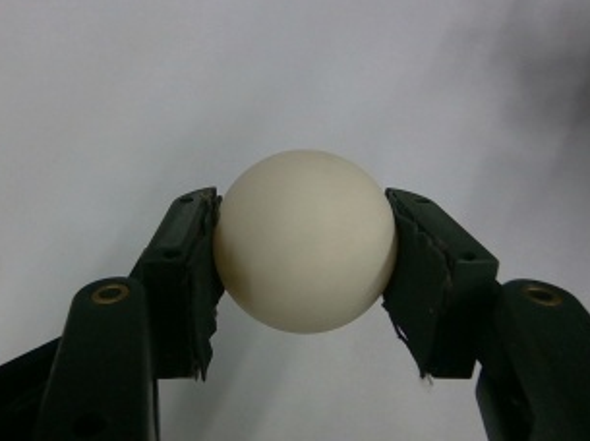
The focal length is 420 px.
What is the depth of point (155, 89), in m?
0.234
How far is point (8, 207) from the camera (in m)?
0.208
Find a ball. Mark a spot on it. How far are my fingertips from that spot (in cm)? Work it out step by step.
Where the fingertips would meet: pixel (296, 237), depth ≈ 11.4 cm
Ball: pixel (304, 238), depth ≈ 7.0 cm
Ahead = object depth − fingertip depth = 7.0 − 11.4 = -4.4 cm
Right of the fingertips ≈ -0.2 cm
Down from the fingertips ≈ -0.3 cm
Straight-line distance = √(ahead² + right² + down²) = √((-4.4)² + (-0.2)² + (-0.3)²) = 4.4 cm
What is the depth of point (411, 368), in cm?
18.1
